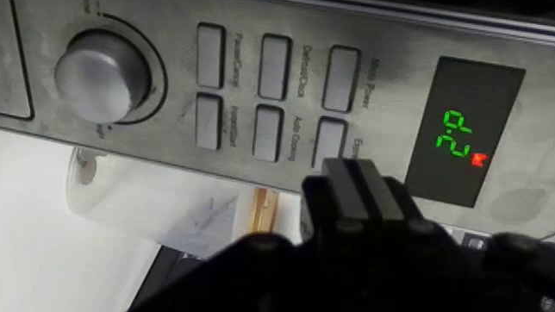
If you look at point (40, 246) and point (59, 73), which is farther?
point (40, 246)

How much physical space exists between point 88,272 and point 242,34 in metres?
0.381

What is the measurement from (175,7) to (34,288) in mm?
304

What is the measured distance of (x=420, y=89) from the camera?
193 millimetres

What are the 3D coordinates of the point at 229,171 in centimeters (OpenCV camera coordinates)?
(-1.8, 0.6, 23.8)

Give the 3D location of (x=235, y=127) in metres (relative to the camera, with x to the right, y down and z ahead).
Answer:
(-0.015, -0.010, 0.224)

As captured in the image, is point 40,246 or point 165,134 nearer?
point 165,134

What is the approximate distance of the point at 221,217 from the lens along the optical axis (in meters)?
0.419

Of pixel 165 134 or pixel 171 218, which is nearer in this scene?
pixel 165 134

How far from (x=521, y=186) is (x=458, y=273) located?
0.351 feet

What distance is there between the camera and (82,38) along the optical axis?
209 millimetres

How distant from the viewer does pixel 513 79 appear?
0.184m

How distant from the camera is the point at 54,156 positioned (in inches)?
16.16

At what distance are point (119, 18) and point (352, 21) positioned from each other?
7.7 cm

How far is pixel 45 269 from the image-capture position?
1.451ft

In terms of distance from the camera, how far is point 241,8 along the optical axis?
7.52 inches

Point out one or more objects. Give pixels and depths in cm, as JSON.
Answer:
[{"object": "button", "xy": [331, 140], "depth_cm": 21.2}, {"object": "lit display", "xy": [464, 132], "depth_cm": 19.9}, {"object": "round knob", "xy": [102, 76], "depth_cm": 21.2}]

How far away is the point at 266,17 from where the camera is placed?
7.50 inches
